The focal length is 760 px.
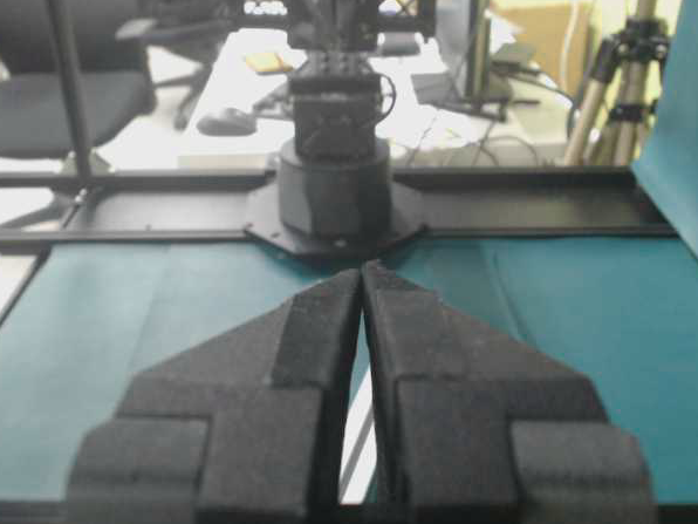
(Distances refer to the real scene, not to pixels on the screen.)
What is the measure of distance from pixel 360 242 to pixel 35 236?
1.098ft

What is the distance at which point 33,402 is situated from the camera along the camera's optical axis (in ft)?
1.876

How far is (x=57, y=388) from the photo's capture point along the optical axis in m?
0.586

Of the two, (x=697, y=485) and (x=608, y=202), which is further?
(x=608, y=202)

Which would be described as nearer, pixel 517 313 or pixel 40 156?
pixel 517 313

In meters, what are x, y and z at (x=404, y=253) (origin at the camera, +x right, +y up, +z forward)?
(0.056, 0.008, 0.773)

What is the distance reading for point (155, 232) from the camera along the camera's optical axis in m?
0.799

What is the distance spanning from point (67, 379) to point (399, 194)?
16.52 inches

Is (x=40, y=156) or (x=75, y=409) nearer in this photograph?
(x=75, y=409)

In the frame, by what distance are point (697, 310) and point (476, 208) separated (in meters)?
0.270

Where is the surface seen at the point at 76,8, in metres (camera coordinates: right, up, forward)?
(-0.744, 0.692, 2.072)

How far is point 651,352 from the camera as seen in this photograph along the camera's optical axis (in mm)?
639

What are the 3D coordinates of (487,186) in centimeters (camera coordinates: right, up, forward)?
(16.8, 9.1, 92.8)

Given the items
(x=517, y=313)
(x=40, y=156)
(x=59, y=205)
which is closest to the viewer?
(x=517, y=313)

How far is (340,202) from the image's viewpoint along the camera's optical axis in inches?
28.91

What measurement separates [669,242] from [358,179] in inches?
13.49

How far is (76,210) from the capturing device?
851 millimetres

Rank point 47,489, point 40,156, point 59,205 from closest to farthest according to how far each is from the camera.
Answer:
point 47,489 < point 59,205 < point 40,156

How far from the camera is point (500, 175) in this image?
3.024 feet

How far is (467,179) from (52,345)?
51.7 centimetres

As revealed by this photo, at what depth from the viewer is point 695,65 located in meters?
0.753

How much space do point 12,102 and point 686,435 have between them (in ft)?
6.365

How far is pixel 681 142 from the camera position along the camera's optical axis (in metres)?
0.813
